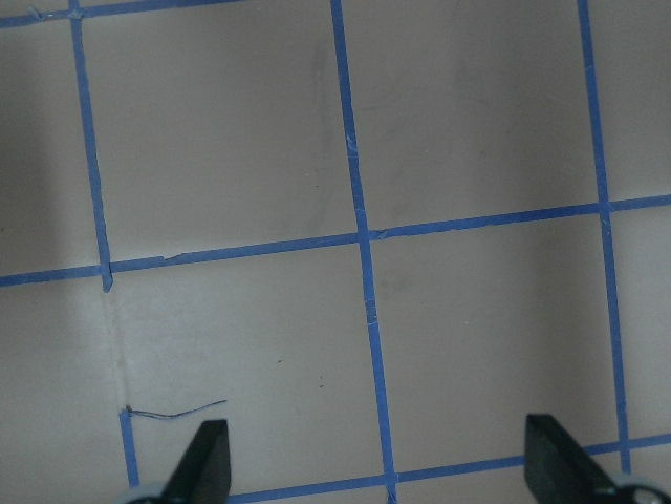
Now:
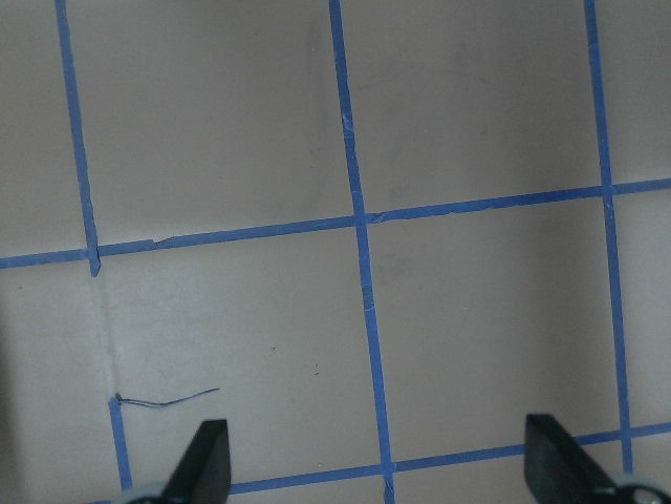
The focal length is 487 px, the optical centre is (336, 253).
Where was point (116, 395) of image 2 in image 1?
[127, 407]
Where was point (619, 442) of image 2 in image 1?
[617, 453]
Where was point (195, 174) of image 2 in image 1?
[204, 193]
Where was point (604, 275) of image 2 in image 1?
[602, 290]
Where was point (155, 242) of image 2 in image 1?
[165, 258]
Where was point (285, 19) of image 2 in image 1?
[291, 44]
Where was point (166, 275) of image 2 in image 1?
[175, 290]
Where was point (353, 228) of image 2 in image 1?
[357, 244]
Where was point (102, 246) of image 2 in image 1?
[114, 262]
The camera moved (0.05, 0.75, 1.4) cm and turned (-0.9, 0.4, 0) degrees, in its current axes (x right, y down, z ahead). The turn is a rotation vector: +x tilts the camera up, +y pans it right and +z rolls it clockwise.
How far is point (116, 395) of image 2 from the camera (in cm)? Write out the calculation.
Match in image 1: (127, 407)
Lens distortion: small
Corrected for the turn = (127, 407) rotated by (0.9, -0.4, 0) degrees = (124, 399)
Parallax in x = 124 - 116 = 8 px, too small to triangulate
Estimated depth ≈ 44.9 cm
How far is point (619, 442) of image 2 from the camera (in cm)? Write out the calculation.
Match in image 1: (617, 453)
Lens distortion: small
Corrected for the turn = (617, 453) rotated by (0.9, -0.4, 0) degrees = (611, 443)
Parallax in x = 611 - 619 = -8 px, too small to triangulate
Estimated depth ≈ 48.0 cm
